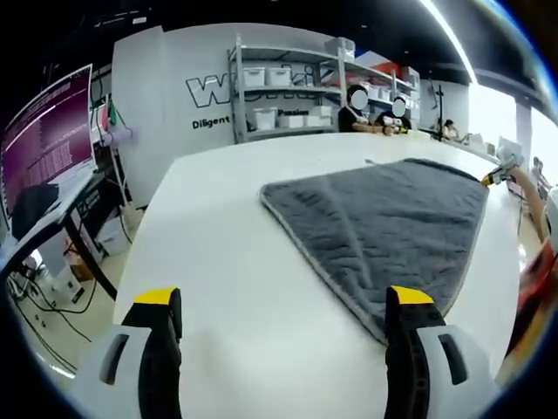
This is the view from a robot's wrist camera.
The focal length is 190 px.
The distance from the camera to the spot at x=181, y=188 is 42.9 centimeters.
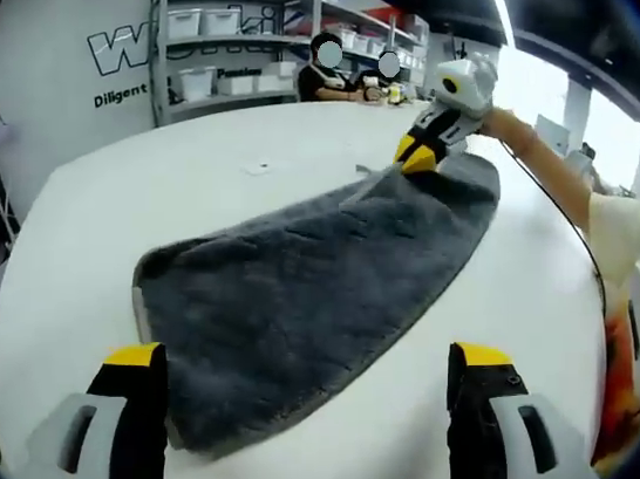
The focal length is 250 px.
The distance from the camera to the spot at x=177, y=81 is 175.4 centimeters.
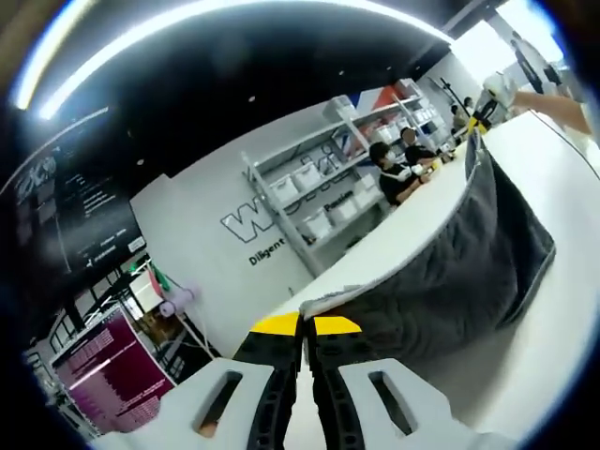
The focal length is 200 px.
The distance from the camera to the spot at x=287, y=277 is 261.8 centimeters.
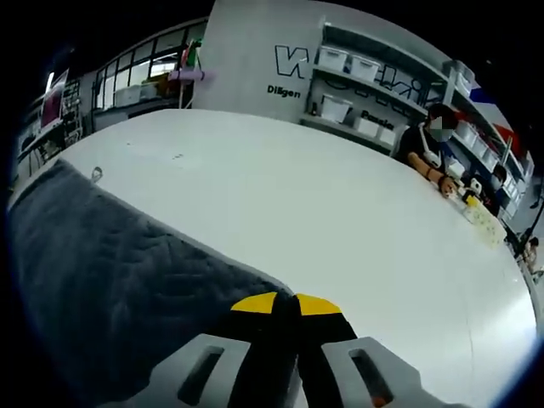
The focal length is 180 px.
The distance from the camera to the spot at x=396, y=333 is 9.9 centimeters.
